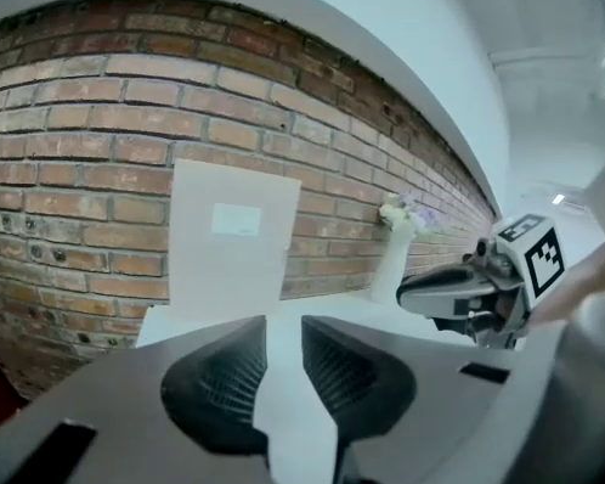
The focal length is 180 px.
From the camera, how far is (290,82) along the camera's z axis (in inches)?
13.55

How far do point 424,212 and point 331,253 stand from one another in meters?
0.336

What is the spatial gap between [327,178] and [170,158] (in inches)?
14.87

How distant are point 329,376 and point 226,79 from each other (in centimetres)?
48.4

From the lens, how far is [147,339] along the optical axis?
25.8 centimetres

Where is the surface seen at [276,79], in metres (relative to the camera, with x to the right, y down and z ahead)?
(-0.052, -0.372, 0.327)

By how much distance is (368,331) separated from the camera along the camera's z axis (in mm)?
86

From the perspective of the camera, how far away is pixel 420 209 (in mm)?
547

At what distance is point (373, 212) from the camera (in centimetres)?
60.1

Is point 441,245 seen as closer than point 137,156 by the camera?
No

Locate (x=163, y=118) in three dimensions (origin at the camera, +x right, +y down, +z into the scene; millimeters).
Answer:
(-268, -238, 251)

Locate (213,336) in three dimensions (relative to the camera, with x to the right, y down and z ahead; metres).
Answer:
(-0.043, 0.048, 0.081)

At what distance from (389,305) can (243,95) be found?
743 mm

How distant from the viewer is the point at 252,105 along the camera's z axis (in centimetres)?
32.5

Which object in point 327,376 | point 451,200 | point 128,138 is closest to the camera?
point 327,376

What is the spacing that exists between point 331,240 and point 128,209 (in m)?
0.513

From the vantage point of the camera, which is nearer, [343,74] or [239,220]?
[239,220]

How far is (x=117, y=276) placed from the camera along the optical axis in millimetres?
290

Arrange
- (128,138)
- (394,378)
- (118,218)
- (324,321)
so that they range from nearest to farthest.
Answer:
(394,378), (324,321), (128,138), (118,218)

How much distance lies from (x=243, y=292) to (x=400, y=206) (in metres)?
0.522

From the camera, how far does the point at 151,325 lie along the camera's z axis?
293 millimetres

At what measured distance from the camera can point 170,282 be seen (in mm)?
299

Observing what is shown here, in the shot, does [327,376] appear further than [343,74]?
No
